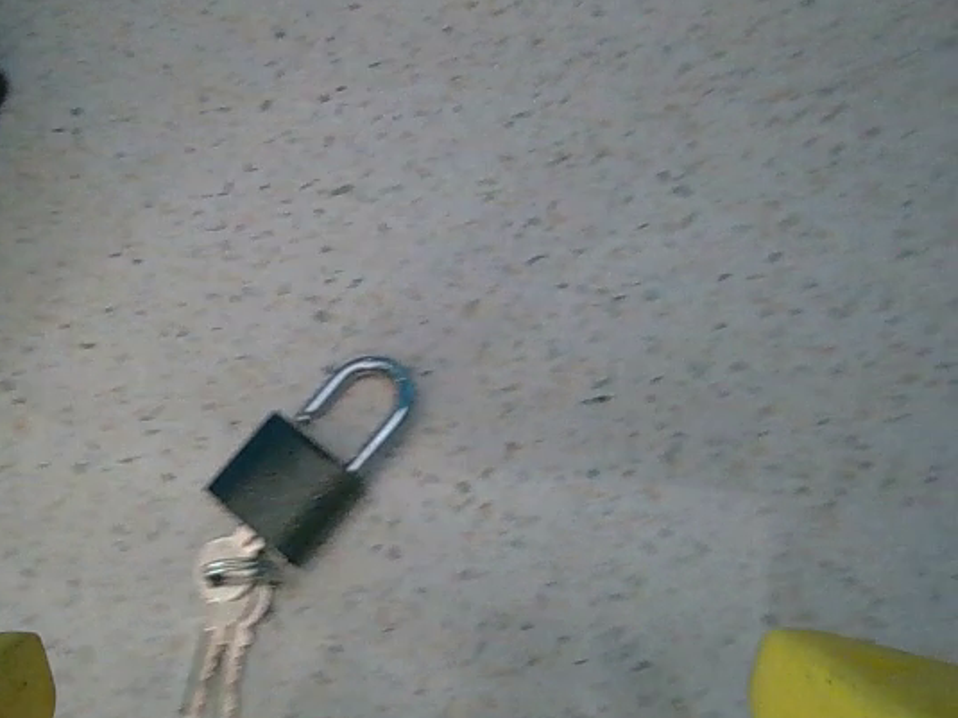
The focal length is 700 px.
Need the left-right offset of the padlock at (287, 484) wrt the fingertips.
Roughly 1.1in to the left.
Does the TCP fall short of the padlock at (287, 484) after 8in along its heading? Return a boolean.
false
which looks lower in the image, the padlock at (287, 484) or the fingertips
The fingertips are lower in the image.
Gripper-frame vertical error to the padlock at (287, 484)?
Shift 0.9in down.
